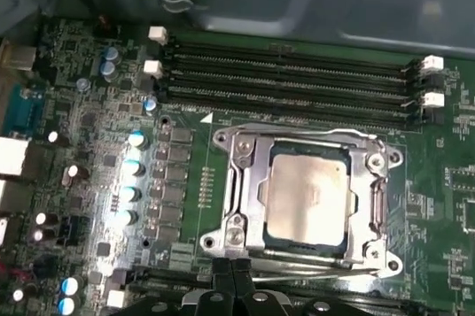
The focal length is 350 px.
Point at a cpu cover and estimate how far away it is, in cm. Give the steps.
Pixel: (366, 197)
Edge pixels: (226, 186), (386, 205)
Size in the image = sqrt((386 - 226)**2 + (205 - 186)**2) = 161 px
Physical size ~ 8.2 cm
Distance from the camera = focal length * physical size / size in the image = 350 * 8.2 / 161 = 17.8 cm
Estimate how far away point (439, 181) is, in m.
0.186
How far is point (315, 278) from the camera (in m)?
0.175
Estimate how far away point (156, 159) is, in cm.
19.0
